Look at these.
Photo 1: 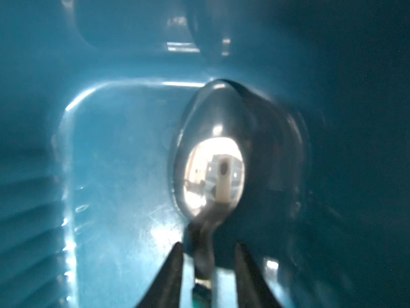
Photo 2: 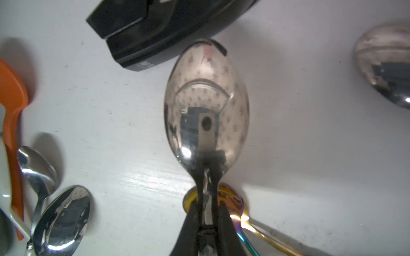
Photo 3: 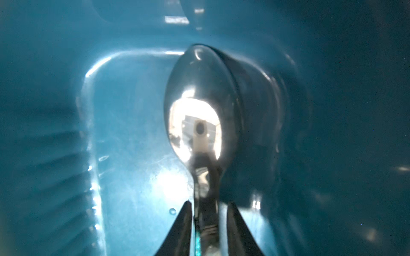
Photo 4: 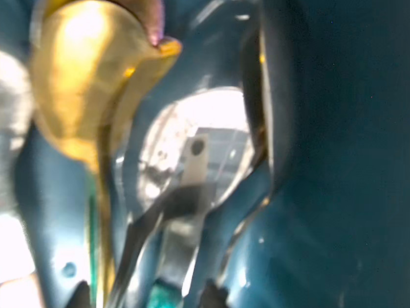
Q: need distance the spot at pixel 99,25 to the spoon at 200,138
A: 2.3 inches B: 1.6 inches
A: B
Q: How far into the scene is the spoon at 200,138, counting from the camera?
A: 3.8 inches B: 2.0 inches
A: A
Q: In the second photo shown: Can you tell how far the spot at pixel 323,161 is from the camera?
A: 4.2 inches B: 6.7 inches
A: A
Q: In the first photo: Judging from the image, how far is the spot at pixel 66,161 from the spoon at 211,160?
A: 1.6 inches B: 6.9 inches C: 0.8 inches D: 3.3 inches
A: D
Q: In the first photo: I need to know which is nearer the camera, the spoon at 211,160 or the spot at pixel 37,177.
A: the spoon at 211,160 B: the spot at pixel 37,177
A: A
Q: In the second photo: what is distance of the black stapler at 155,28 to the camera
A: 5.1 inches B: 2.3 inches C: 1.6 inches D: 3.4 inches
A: D
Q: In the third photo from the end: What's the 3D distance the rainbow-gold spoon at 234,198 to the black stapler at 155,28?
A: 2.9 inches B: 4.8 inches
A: B
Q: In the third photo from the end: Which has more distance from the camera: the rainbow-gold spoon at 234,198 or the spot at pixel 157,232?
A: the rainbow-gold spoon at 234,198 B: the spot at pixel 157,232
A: B
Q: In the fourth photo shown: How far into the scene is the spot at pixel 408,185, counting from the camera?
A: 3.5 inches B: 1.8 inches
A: A
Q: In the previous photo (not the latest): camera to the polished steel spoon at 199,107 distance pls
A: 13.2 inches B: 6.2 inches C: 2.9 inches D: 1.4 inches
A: C
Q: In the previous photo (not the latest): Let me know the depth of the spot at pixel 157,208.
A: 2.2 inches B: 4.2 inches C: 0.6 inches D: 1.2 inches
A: B
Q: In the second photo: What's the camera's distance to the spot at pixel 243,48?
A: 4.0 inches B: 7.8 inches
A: A
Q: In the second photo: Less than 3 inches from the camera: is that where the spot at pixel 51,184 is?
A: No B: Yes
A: A
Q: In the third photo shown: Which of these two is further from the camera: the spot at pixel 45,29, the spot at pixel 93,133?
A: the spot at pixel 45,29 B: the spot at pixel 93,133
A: B
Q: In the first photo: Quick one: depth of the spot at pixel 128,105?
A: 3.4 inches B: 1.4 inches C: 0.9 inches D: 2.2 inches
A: A
